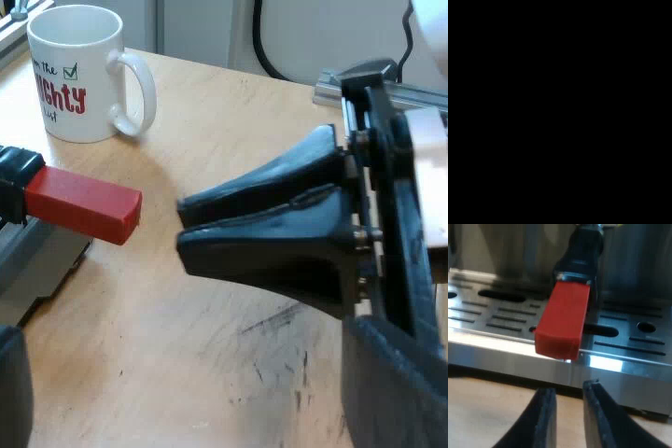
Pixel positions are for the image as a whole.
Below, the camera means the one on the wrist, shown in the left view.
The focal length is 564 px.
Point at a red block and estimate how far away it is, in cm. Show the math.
Position in the image: (83, 203)
Endpoints: (25, 188), (139, 220)
Size in pixels = √((139 − 25)² + (220 − 188)²) = 118 px
Actual size ≈ 4.9 cm
Depth = focal length × actual size / size in pixels = 564 × 4.9 / 118 = 23.4 cm
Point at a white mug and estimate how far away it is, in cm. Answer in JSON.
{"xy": [78, 74], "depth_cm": 47.3}
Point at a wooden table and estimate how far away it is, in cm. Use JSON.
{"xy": [172, 354], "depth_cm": 36.0}
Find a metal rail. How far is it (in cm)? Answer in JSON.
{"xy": [414, 94], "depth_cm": 56.7}
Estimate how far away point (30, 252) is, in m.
0.350
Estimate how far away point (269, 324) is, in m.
0.378
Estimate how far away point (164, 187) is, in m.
0.480
